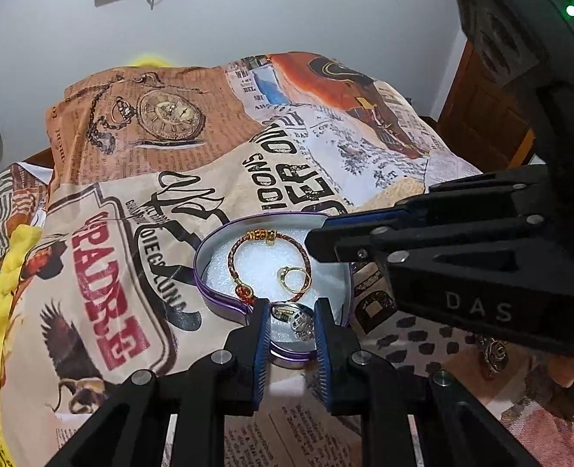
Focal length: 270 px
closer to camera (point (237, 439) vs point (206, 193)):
point (237, 439)
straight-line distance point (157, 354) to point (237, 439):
75 mm
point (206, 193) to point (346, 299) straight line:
189 mm
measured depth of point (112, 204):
302 mm
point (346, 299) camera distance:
151 mm
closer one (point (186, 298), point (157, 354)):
point (157, 354)
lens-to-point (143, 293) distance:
167 mm
